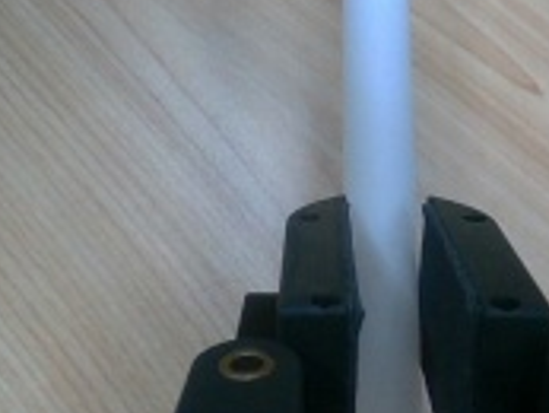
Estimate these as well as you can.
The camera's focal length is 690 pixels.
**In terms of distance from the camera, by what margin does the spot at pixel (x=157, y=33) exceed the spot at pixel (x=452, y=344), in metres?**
0.101

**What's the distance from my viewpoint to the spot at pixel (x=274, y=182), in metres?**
0.165

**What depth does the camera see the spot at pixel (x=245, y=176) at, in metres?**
0.166

